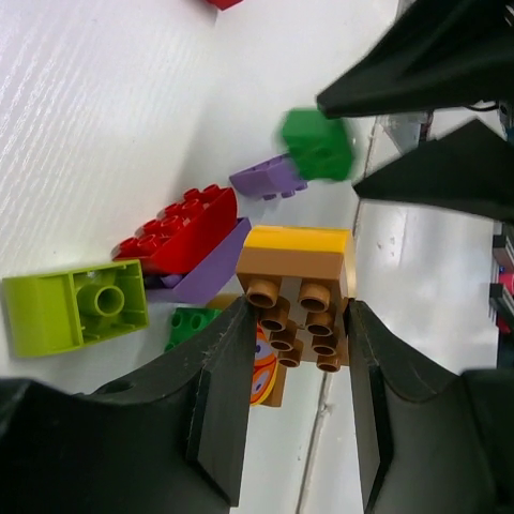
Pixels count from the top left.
- From the camera's view, which side of the green brick at <65, 311> should I push, right or left, to slide it away from the purple brick at <275, 177>?
- Right.
- Placing cropped thumbnails of the purple brick at <275, 177> and the green brick at <65, 311> side by side in their original left-to-right order, which would be at the right end, the purple brick at <275, 177> or the green brick at <65, 311>?
- The purple brick.
- Suppose scene points in front of the lens get negative z values. Which object's z is the minimum of the two, the purple brick at <275, 177> or the green brick at <65, 311>?
- The purple brick.
- If pixel rows were numbered from the bottom of the photo upward, which of the purple brick at <275, 177> or the green brick at <65, 311> would sit on a lower-numbered row?
- The green brick.
